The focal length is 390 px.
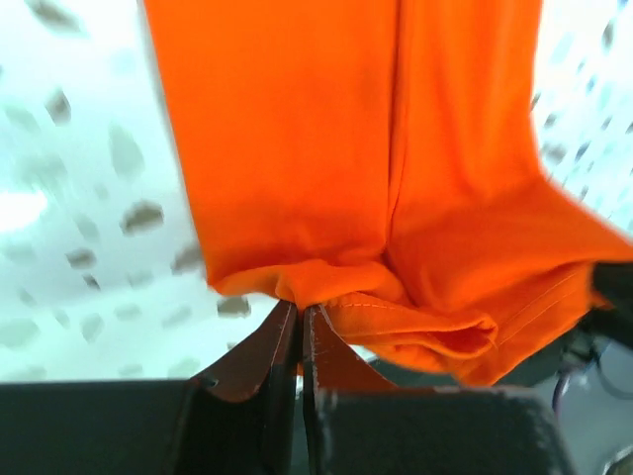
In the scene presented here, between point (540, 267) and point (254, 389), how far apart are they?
0.174 meters

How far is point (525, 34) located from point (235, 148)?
0.177 meters

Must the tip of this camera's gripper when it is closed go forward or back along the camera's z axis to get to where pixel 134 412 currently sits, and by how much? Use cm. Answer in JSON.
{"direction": "back", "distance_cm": 11.6}

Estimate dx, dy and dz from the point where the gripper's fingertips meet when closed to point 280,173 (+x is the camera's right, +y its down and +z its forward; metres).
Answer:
(-0.012, -0.057, 0.038)

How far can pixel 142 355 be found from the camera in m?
0.201

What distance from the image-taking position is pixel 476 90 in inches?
8.16

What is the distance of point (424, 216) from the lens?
22.3cm

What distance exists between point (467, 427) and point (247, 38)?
171 mm

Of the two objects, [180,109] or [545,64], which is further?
[545,64]

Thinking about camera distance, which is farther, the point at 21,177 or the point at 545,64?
the point at 545,64

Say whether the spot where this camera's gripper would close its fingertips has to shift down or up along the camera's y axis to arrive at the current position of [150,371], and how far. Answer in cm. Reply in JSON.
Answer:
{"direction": "down", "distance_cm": 4.6}

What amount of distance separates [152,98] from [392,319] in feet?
0.447

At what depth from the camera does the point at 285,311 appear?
12.3cm

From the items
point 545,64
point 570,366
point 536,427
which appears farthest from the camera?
point 570,366

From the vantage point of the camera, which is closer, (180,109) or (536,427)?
(536,427)

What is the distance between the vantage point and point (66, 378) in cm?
18.7

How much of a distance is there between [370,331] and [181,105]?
0.407 ft

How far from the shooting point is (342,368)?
8.1cm

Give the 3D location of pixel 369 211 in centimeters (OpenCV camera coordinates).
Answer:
(2.5, -1.6, 21.0)

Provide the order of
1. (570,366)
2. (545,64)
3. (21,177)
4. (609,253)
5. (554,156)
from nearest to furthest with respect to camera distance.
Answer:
(21,177), (609,253), (545,64), (554,156), (570,366)

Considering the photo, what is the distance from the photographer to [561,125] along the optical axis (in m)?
0.276

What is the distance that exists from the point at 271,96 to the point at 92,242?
0.339 feet

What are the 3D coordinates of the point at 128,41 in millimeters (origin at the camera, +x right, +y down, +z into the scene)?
(-76, -78, 149)

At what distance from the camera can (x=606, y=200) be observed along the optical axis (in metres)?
0.339

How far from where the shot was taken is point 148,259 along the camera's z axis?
0.602 ft

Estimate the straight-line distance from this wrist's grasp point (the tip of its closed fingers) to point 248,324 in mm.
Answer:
85

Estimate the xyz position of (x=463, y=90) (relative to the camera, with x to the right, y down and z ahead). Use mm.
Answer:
(75, -80, 205)
